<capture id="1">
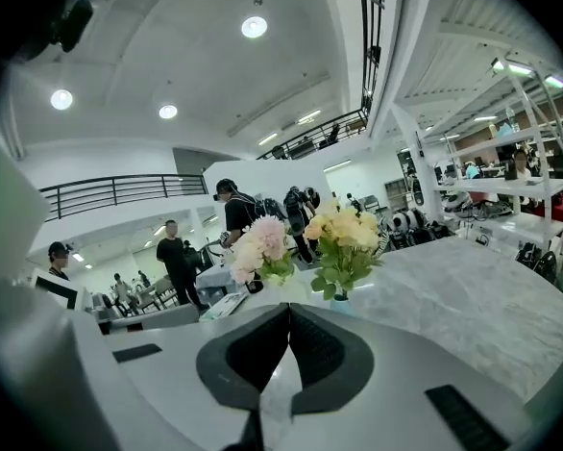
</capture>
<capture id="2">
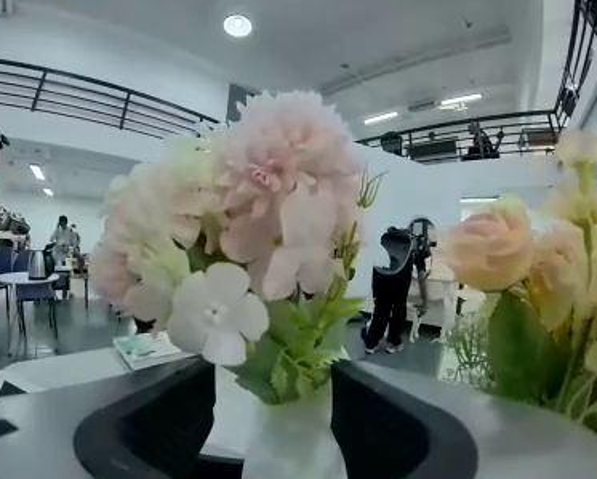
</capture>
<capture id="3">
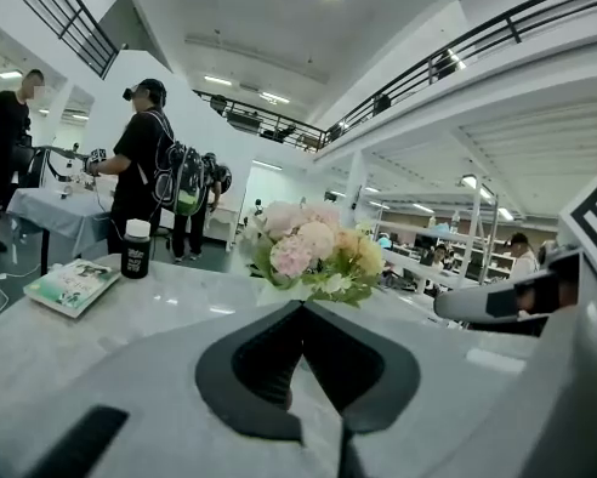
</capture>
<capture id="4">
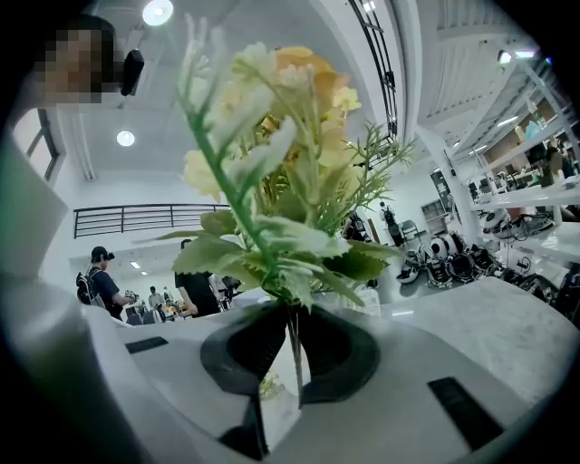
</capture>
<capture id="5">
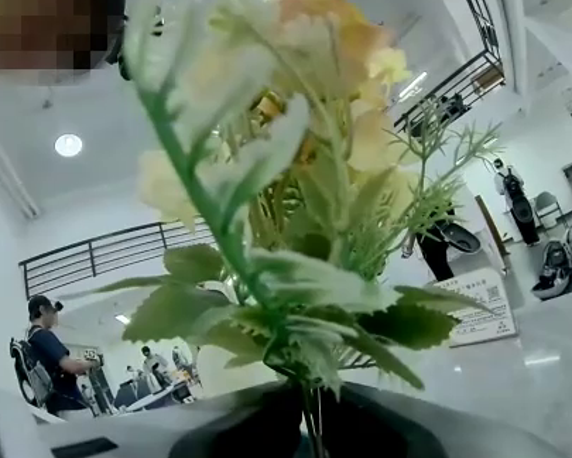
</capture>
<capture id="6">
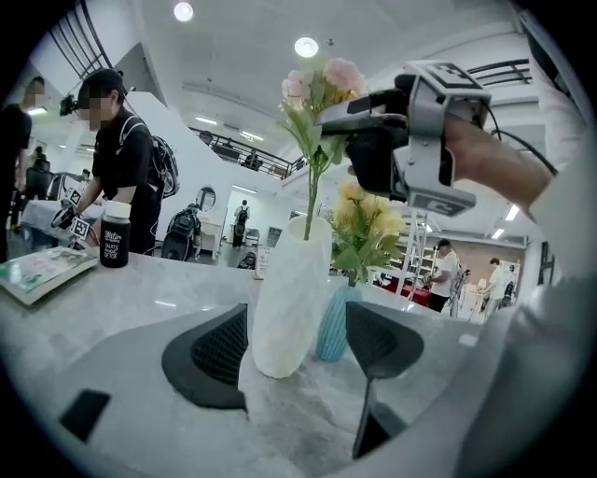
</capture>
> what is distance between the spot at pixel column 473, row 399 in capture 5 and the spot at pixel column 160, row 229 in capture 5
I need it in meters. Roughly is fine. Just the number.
5.1
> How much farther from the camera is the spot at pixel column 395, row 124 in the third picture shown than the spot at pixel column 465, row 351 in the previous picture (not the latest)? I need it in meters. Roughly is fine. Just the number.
1.9
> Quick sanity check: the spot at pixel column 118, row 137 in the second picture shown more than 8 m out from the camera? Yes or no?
no
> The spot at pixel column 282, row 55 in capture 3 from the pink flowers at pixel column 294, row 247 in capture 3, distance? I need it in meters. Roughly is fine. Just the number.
6.8
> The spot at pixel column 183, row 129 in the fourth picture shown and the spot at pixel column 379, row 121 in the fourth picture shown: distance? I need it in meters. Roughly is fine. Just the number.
7.0
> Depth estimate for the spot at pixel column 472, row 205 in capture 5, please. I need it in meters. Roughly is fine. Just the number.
2.4
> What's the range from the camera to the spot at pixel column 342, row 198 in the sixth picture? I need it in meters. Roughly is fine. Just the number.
0.2
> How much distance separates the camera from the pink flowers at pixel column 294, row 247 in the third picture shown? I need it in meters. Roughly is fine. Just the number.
0.2
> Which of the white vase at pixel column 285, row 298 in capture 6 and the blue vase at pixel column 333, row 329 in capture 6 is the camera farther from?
blue vase
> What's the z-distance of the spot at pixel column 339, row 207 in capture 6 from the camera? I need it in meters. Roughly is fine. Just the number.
0.2
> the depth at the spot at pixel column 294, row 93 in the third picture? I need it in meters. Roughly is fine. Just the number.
5.7
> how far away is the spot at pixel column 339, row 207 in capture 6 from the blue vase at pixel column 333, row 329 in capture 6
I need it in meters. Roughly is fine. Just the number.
0.2
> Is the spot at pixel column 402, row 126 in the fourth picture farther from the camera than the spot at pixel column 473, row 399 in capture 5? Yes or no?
yes
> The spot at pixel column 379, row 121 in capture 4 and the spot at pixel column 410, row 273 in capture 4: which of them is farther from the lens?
spot at pixel column 379, row 121 in capture 4
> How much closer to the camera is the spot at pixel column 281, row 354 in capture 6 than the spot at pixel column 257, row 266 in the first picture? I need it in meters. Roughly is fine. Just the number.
0.1
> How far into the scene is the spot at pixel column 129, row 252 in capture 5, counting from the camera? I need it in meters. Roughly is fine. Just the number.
4.0
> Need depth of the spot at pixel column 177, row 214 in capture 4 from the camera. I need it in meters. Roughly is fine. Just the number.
3.5
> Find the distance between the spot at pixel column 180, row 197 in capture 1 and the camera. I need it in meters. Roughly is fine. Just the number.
4.0
